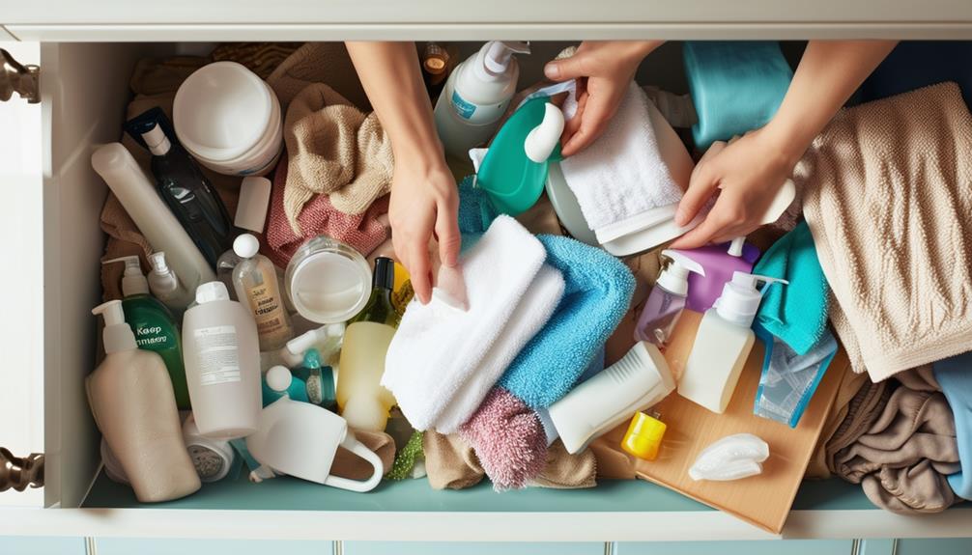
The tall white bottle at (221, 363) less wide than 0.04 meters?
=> no
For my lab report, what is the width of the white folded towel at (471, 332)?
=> 0.12 meters
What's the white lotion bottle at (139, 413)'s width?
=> 0.09 meters
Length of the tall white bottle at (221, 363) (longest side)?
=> 0.17 meters
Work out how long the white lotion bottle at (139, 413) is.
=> 0.22 meters
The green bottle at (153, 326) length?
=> 0.18 meters
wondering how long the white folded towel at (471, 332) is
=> 0.24 meters
